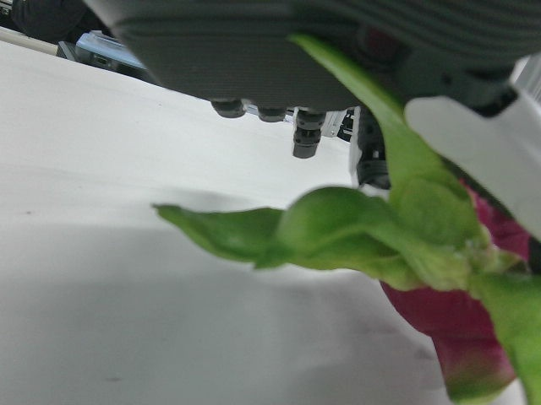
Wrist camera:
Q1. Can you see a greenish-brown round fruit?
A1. No

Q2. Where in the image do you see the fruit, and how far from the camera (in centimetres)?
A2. column 439, row 320, 14.4 cm

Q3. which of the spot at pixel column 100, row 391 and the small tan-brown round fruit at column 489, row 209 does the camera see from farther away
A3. This image doesn't seem to have a small tan-brown round fruit in it.

